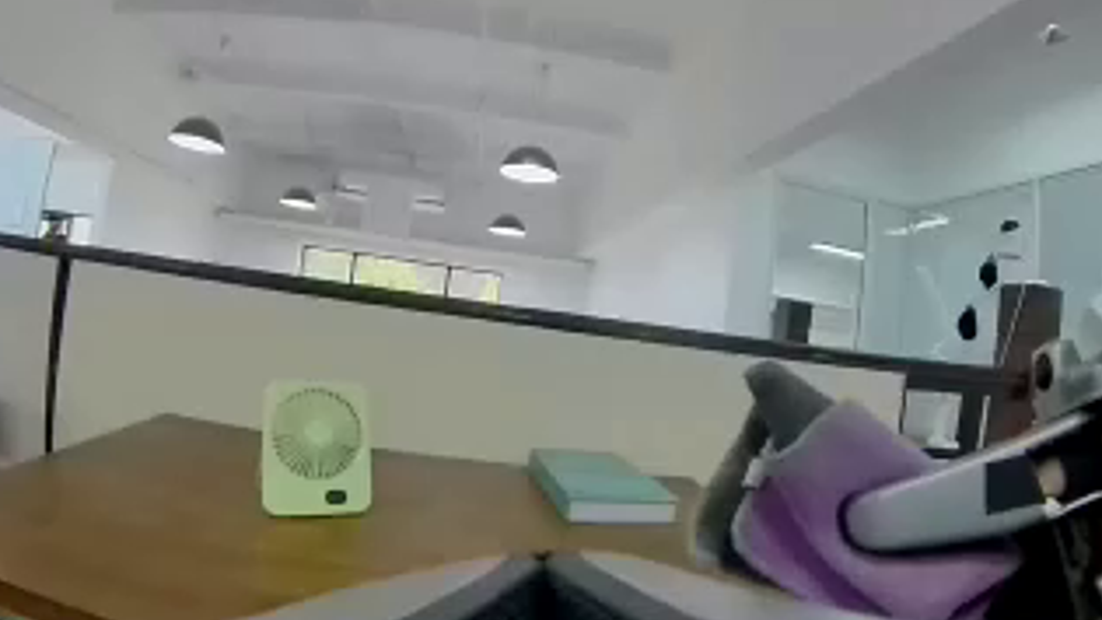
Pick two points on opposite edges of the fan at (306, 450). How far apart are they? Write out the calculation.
Physical size: about 13.1 cm
Edge pixels: (260, 450), (369, 450)
Apparent size = 369 - 260 = 109 px
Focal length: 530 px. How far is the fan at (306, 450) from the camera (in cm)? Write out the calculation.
Distance = focal length * physical size / apparent size = 530 * 13.1 / 109 = 63.7 cm
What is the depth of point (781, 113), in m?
2.888
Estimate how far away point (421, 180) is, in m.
6.474
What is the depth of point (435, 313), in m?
0.932
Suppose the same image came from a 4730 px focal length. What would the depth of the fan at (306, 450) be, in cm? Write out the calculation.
Distance = focal length * physical size / apparent size = 4730 * 13.1 / 109 = 568.5 cm
